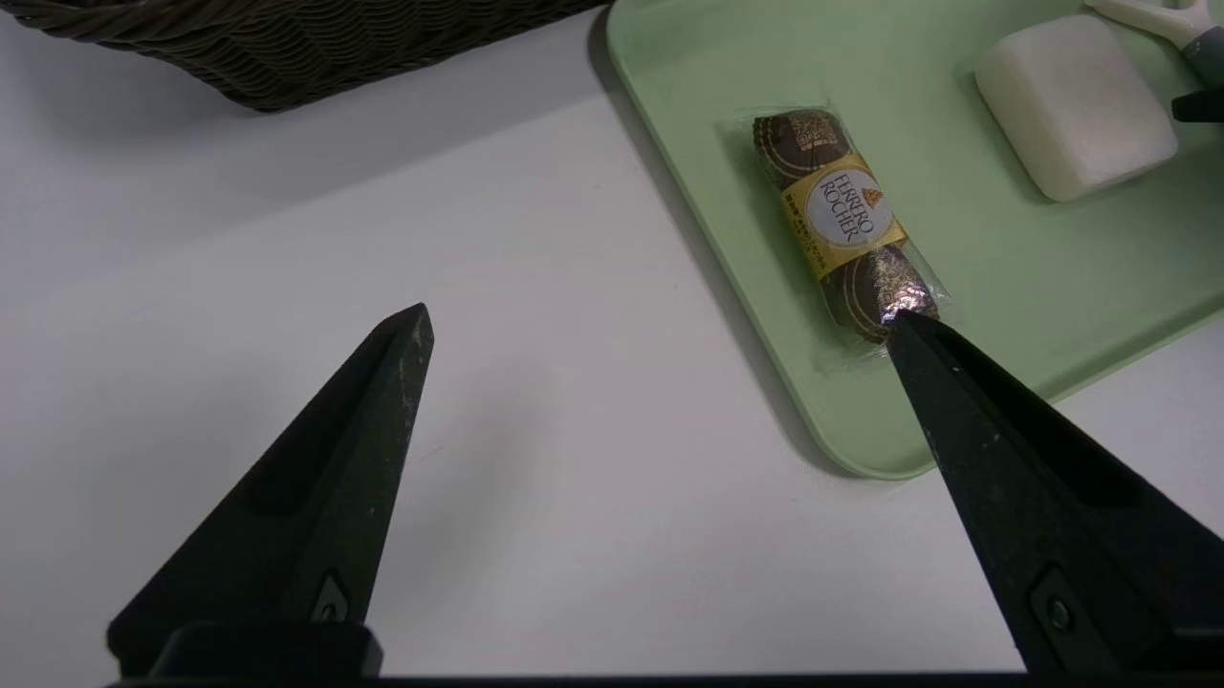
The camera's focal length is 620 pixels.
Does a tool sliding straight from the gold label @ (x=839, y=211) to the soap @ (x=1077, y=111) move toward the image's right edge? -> yes
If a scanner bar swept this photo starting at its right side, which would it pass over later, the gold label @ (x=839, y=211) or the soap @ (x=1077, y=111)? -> the gold label
